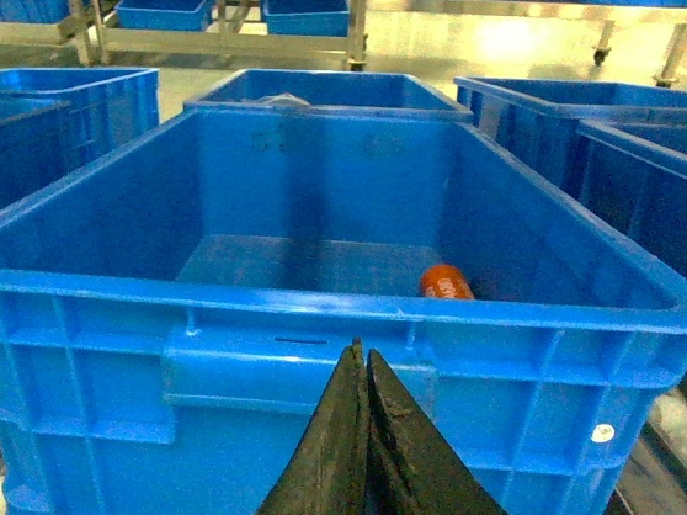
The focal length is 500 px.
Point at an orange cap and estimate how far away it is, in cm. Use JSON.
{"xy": [443, 282], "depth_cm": 45.4}
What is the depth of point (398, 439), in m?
0.07
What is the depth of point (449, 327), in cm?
18.6
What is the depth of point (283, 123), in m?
0.57
